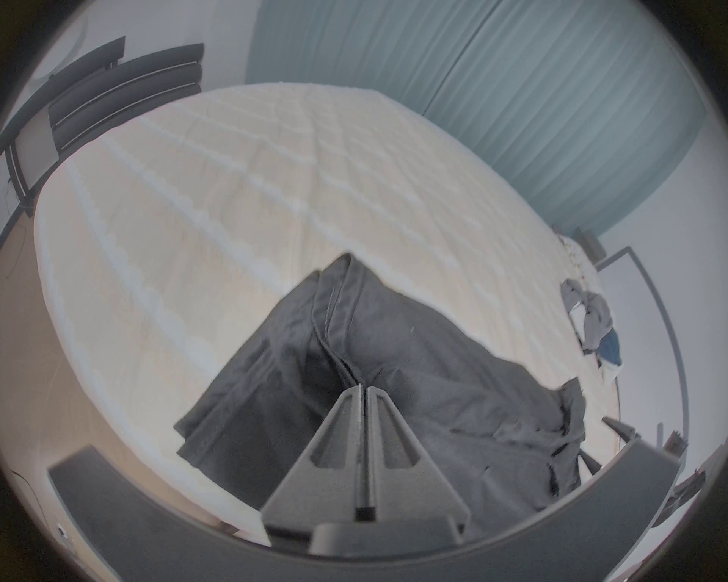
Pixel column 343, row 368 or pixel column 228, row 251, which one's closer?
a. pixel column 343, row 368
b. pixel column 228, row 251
a.
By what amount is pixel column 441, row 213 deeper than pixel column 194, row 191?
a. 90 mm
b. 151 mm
b.
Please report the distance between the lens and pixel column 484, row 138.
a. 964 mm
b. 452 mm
a.
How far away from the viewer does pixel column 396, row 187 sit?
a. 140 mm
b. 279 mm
b.
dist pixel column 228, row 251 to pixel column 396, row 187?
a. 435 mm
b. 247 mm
b.
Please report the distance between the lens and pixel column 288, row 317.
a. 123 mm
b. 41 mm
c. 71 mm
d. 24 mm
a.
